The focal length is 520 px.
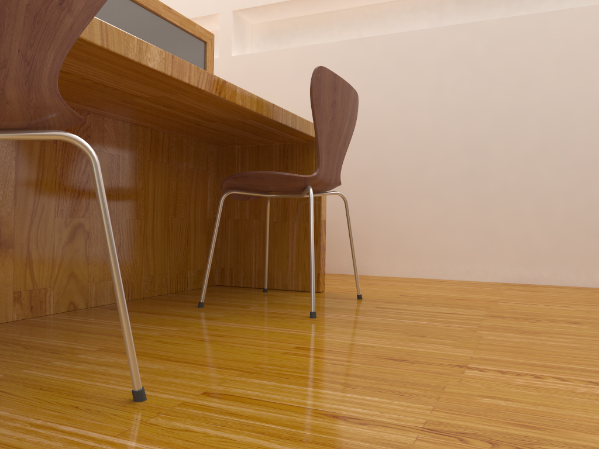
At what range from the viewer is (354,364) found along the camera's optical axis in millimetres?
916

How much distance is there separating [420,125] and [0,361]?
209 centimetres

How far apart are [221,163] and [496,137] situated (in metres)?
1.26

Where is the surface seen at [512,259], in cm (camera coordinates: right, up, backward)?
(96, -16, -234)

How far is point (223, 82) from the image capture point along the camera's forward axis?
129 cm

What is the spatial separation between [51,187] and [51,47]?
84 cm

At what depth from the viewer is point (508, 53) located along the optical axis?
7.72 feet

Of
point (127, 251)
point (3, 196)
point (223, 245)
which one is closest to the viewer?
point (3, 196)

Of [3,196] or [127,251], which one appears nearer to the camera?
[3,196]

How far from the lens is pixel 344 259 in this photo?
8.75ft

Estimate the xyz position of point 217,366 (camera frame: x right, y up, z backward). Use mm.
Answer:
(-140, -244, -892)

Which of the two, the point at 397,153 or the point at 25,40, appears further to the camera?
the point at 397,153

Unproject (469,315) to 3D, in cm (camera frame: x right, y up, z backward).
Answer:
(47, -25, -144)

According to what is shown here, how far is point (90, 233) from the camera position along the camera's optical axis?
4.88 feet

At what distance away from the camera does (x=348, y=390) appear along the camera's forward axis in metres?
0.77

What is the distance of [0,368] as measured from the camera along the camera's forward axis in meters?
0.86

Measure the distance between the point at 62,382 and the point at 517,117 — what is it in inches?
85.6

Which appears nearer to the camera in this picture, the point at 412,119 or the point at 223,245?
the point at 223,245

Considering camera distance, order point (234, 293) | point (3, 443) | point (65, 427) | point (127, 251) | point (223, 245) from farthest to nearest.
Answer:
1. point (223, 245)
2. point (234, 293)
3. point (127, 251)
4. point (65, 427)
5. point (3, 443)

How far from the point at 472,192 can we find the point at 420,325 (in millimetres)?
1298

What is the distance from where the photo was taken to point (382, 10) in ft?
9.26

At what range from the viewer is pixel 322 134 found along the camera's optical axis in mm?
1478

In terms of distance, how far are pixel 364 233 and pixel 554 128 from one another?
979 mm
